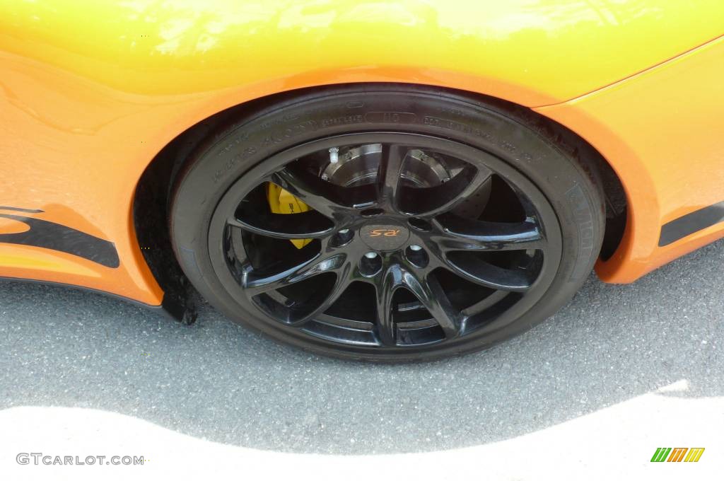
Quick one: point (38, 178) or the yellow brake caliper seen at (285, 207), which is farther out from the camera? yellow brake caliper seen at (285, 207)
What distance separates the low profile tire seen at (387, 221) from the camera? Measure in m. 1.327
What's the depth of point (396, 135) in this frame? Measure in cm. 119.4
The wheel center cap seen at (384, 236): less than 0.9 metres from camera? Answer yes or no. no
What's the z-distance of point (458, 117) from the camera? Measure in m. 1.165
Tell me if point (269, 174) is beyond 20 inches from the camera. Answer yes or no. yes
